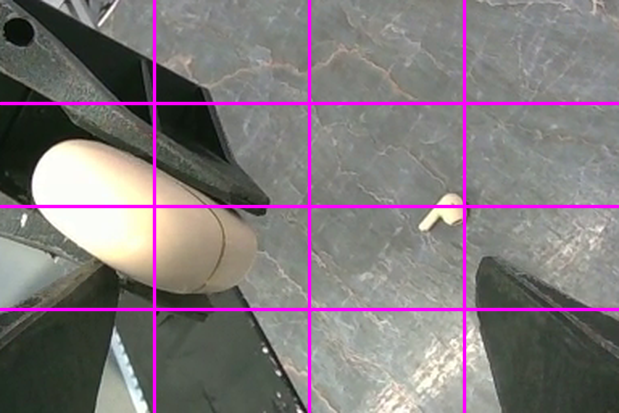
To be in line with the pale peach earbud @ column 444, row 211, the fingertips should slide 0.084 m right.
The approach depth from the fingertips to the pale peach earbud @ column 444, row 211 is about 0.146 m.
